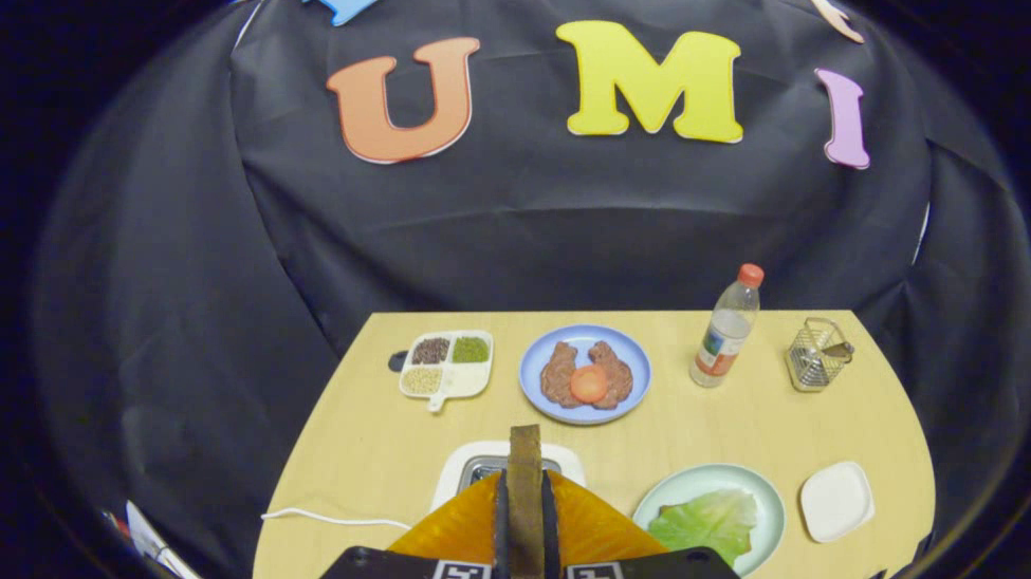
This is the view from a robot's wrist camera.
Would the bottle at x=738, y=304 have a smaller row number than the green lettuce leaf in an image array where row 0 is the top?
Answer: yes
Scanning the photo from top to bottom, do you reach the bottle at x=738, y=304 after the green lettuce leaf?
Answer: no
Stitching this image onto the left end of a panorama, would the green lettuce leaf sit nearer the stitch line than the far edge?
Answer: yes
